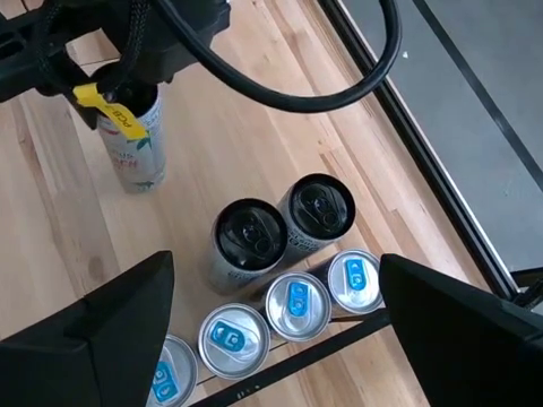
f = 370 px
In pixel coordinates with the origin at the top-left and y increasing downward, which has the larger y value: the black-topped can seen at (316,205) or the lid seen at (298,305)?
The lid
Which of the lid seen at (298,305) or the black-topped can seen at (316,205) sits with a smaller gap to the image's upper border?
The black-topped can
